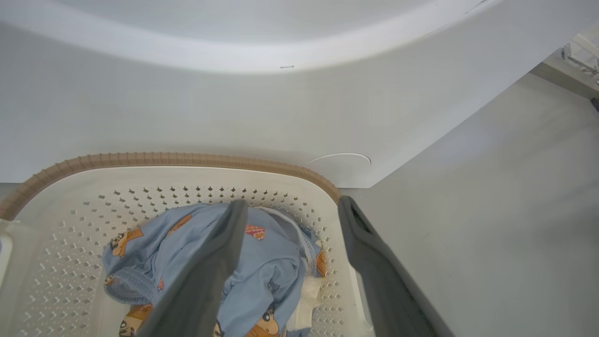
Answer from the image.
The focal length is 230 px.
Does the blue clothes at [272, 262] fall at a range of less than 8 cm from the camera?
No
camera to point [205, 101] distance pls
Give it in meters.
Approximately 0.173 m
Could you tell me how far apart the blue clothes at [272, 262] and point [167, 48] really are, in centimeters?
Approximately 18.2 cm
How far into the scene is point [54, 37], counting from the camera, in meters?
Approximately 0.119 m
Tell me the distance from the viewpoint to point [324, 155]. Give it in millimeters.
Approximately 280 mm
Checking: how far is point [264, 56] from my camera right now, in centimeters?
Approximately 16.0 cm
